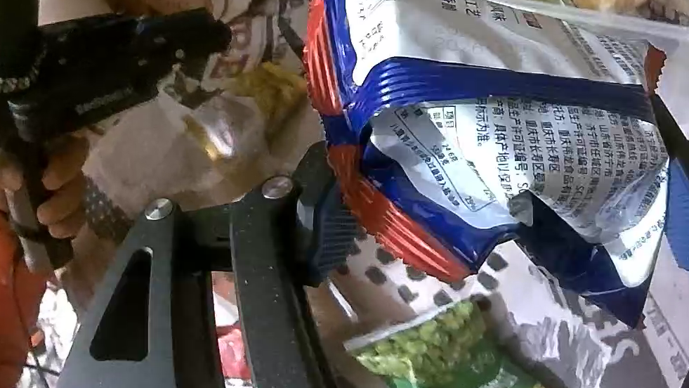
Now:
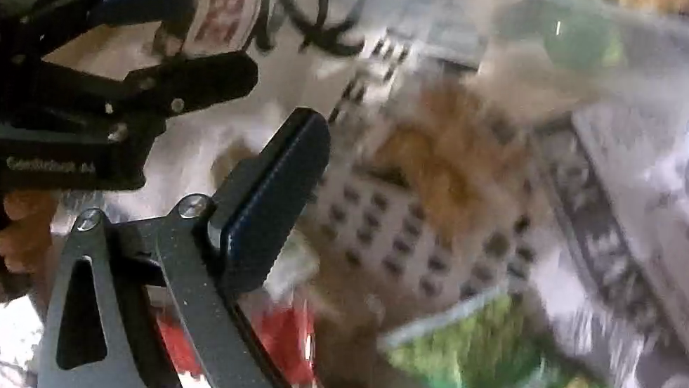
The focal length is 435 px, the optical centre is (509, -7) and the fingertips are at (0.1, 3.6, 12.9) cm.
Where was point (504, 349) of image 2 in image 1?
[462, 354]
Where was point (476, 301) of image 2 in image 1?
[444, 307]
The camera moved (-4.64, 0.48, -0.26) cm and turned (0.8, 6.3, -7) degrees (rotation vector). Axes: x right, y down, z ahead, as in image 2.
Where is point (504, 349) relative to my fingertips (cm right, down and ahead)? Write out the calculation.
Match in image 1: (462, 354)
Lens distortion: too large to triangulate
Estimated depth ≈ 12.2 cm
Right of the camera ≈ -0.2 cm
Down from the camera ≈ 13.3 cm
Offset = (right, down, depth) − fingertips = (-0.2, 13.3, 12.2) − (0.1, 3.6, 12.9) = (-0.3, 9.7, -0.7) cm
Between the fingers? no
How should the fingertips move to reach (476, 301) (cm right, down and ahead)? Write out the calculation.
Match in image 1: (444, 307)
Lens distortion: too large to triangulate
Estimated depth ≈ 14.1 cm
Right of the camera ≈ -1.3 cm
Down from the camera ≈ 12.3 cm
Offset = (right, down, depth) − fingertips = (-1.3, 12.3, 14.1) − (0.1, 3.6, 12.9) = (-1.4, 8.7, 1.2) cm
Between the fingers? no
